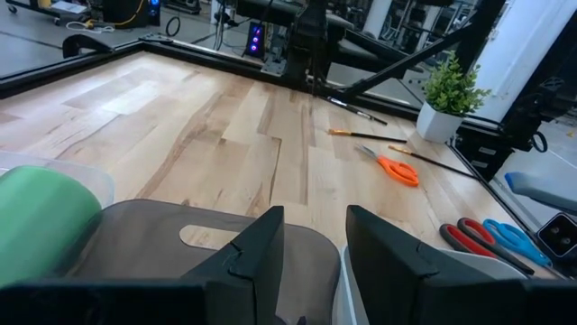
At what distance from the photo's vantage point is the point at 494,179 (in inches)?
31.33

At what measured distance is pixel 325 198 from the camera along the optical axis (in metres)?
0.36

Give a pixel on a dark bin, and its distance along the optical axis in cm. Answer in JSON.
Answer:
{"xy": [180, 239], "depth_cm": 25.5}

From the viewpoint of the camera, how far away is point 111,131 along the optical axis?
1.213 feet

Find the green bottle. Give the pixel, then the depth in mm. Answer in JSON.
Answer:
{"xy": [41, 217], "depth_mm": 183}

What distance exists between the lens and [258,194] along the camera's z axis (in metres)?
0.34

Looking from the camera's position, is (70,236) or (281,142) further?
(281,142)

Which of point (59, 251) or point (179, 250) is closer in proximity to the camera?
point (59, 251)

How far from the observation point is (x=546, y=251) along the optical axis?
364 mm

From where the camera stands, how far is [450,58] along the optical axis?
0.61 m

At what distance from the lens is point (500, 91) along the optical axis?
3366mm

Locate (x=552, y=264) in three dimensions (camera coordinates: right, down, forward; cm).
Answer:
(31.7, 12.0, 35.1)

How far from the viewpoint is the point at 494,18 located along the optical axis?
595 millimetres

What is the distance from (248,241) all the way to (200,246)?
0.20m

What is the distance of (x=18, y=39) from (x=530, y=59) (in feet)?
17.50

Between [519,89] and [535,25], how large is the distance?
2.153 ft

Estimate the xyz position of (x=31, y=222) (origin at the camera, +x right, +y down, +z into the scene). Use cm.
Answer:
(-16.0, 3.5, 17.8)

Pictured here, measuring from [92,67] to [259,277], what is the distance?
2.009ft

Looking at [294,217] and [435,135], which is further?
[435,135]
